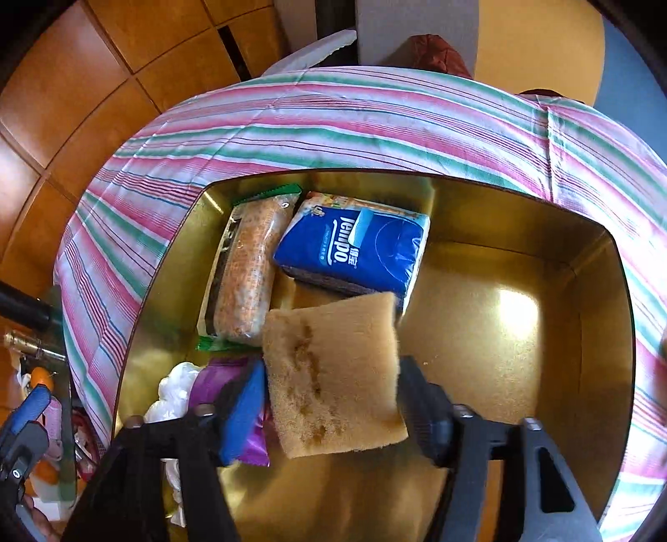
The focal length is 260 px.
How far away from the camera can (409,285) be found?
0.117 meters

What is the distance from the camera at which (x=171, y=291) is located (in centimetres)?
14.5

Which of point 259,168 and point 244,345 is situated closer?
point 244,345

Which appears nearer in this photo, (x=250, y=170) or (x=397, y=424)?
(x=397, y=424)

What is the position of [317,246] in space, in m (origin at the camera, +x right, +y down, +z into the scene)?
(-0.007, -0.023, 0.128)

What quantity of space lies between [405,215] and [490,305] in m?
0.076

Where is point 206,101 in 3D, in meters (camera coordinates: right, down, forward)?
(-0.255, -0.386, 0.367)

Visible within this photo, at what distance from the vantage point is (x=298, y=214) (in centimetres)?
14.0

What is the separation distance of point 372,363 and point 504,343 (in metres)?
0.093

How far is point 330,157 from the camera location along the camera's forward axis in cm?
20.6

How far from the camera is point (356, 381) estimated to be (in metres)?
0.095

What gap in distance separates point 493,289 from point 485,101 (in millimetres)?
246

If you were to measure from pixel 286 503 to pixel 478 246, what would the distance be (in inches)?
8.10

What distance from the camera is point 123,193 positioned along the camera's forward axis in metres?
0.305

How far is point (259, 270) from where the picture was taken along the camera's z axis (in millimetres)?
137

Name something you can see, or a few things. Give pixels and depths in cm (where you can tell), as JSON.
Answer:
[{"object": "gold tin", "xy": [521, 200], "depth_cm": 10.2}, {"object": "striped tablecloth", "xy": [333, 121], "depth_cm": 22.9}, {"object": "wooden floor", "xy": [84, 83]}, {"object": "tan sponge", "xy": [333, 396], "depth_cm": 9.7}, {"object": "snack bar packet", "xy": [246, 267], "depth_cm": 13.9}, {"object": "blue tissue pack", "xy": [358, 245], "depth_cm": 12.4}]

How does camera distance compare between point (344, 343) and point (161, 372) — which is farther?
point (161, 372)

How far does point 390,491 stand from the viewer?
109 mm
